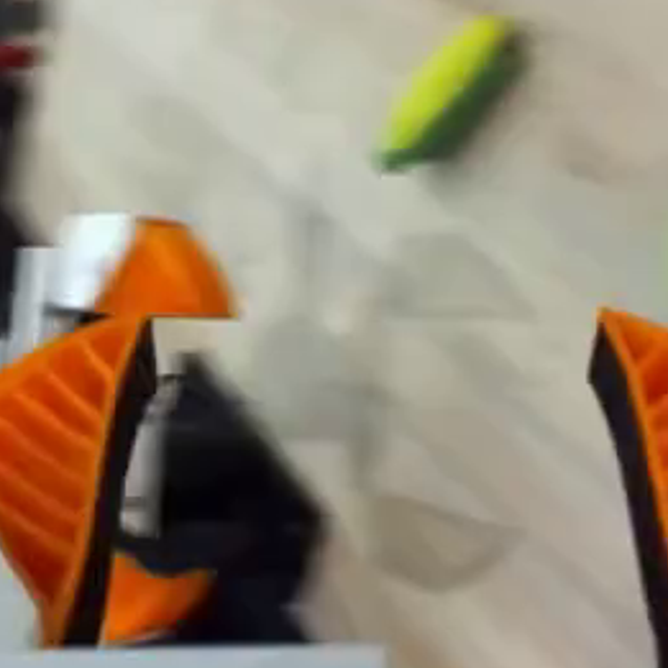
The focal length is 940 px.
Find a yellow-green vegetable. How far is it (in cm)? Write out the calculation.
Position in the image: (449, 90)
Opposite edges: (393, 171), (509, 18)
Size in pixels = sqrt((509 - 393)^2 + (171 - 18)^2) = 192 px
True size: about 9.2 cm
Depth = focal length * true size / size in pixels = 940 * 9.2 / 192 = 45.0 cm
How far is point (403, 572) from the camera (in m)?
0.501
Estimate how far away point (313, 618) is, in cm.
56.7
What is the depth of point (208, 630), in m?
0.619
